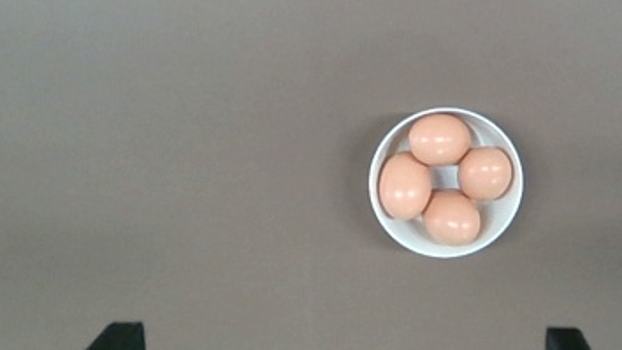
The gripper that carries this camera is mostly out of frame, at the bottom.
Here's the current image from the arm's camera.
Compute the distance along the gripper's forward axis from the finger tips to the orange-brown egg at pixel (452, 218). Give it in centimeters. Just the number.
36.6
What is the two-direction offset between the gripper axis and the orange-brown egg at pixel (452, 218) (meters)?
right by 0.059 / down by 0.082
